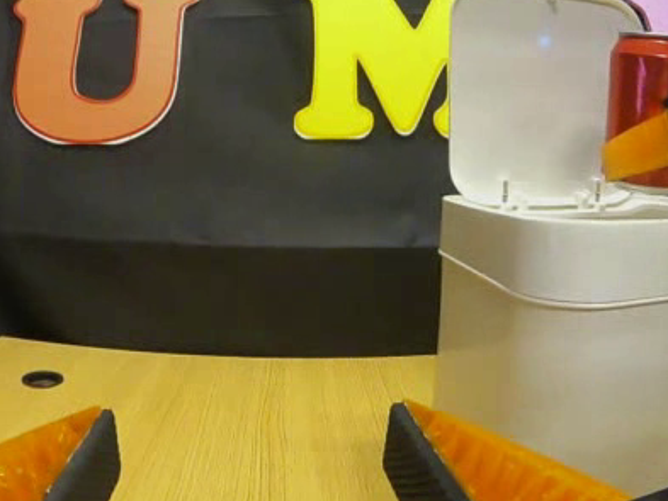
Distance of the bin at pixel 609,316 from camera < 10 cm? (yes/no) no
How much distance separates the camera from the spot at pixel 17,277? about 68.7 cm
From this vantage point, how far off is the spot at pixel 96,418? about 13.5 cm
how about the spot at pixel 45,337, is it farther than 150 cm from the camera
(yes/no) no
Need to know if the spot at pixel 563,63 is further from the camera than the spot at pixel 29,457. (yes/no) yes
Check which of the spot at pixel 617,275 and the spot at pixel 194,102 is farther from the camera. the spot at pixel 194,102
